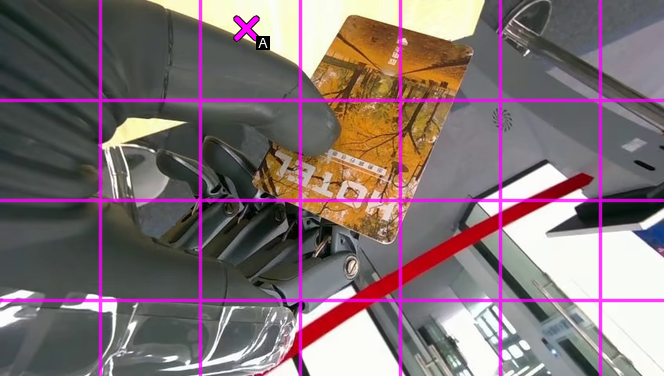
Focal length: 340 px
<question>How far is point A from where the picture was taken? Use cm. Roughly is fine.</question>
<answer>31 centimeters</answer>
